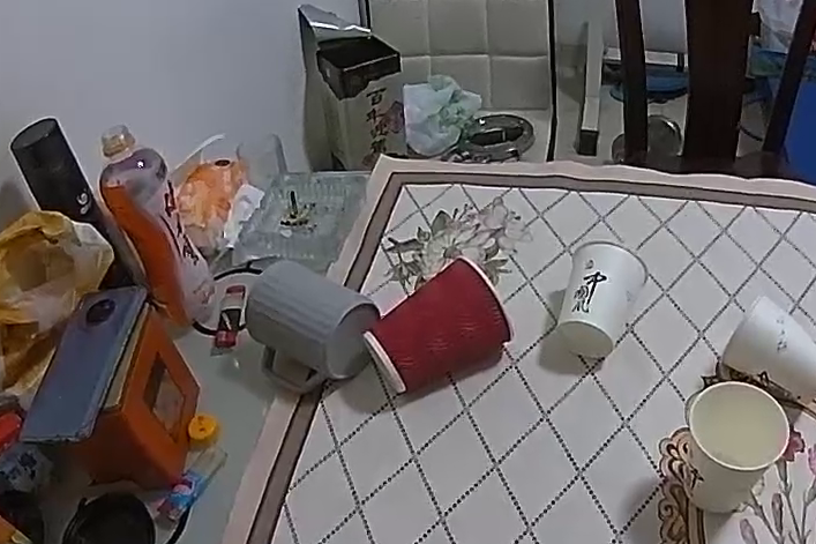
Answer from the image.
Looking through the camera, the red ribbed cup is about 23.0 in away.
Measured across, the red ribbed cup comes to 3.0 in.
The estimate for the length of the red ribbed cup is 4.6 in.
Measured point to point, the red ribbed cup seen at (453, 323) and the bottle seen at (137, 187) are 12.2 in apart.
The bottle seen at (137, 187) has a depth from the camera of 22.2 in.
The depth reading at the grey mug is 23.0 in.
